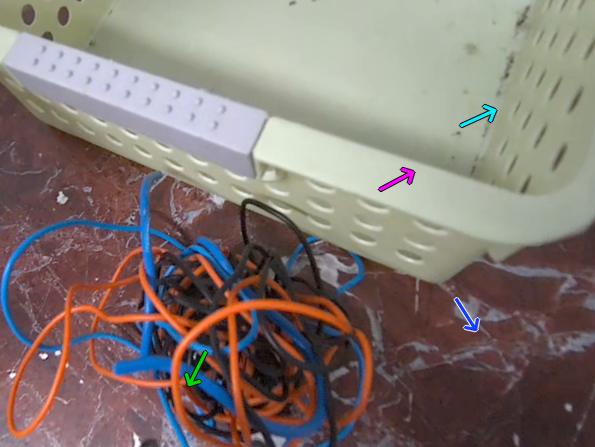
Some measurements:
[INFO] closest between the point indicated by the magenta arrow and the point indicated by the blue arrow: the point indicated by the magenta arrow
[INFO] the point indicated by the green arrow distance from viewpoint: 15.2 centimeters
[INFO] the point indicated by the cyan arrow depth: 19.7 centimeters
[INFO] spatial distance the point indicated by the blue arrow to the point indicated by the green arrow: 9.9 centimeters
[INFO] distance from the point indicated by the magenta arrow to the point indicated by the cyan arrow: 11.4 centimeters
